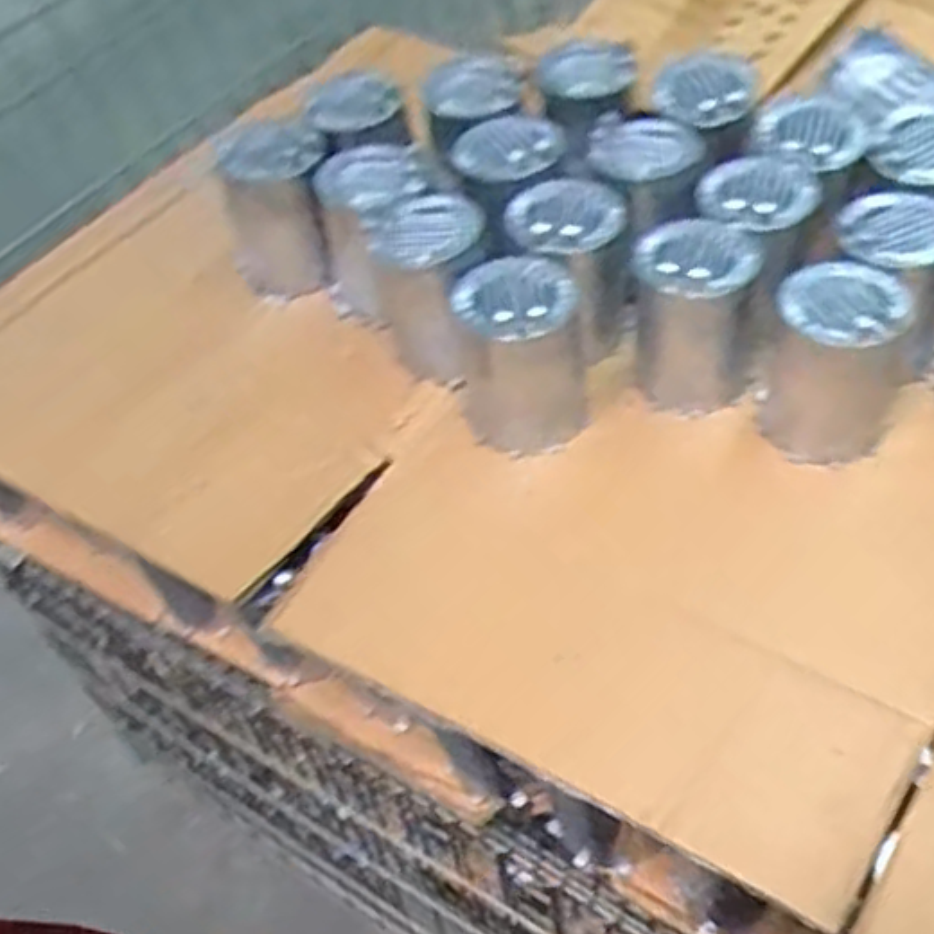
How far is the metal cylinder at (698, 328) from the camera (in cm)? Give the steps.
Edge pixels: (703, 219), (679, 414)
Actual span ≈ 14.8 cm
Span in the image = √((703 − 679)² + (414 − 219)²) = 196 px
Focal length ≈ 1060 px
Distance from the camera = focal length × actual span / span in the image = 1060 × 14.8 / 196 = 80.0 cm
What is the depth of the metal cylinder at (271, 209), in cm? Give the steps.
Edge pixels: (266, 119), (274, 298)
Actual span ≈ 15.4 cm
Span in the image = √((274 − 266)² + (298 − 119)²) = 179 px
Distance from the camera = focal length × actual span / span in the image = 1060 × 15.4 / 179 = 91.2 cm
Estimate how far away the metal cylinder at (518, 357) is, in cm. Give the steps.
Edge pixels: (511, 256), (532, 456)
Actual span ≈ 14.9 cm
Span in the image = √((532 − 511)² + (456 − 256)²) = 201 px
Distance from the camera = focal length × actual span / span in the image = 1060 × 14.9 / 201 = 78.6 cm
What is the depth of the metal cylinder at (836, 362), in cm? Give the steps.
Edge pixels: (833, 260), (833, 465)
Actual span ≈ 14.8 cm
Span in the image = 465 − 260 = 205 px
Distance from the camera = focal length × actual span / span in the image = 1060 × 14.8 / 205 = 76.5 cm
